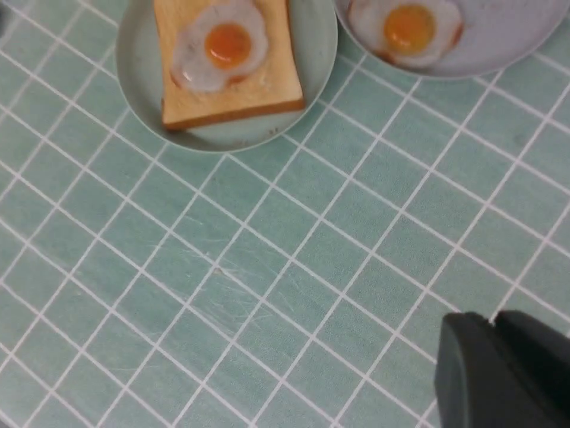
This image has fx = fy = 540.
Input: From this vantage point, how far off is point (322, 410), in inches? Tell me briefly.
Output: Approximately 15.7 inches.
Input: camera to point (409, 133) distance pls
Give it in inches. Tell me briefly.
Output: Maybe 17.1 inches.
Input: Roughly how far is point (322, 410) from point (409, 133) in the actual scene, in inches? Tell me briefly.
Output: roughly 8.8 inches
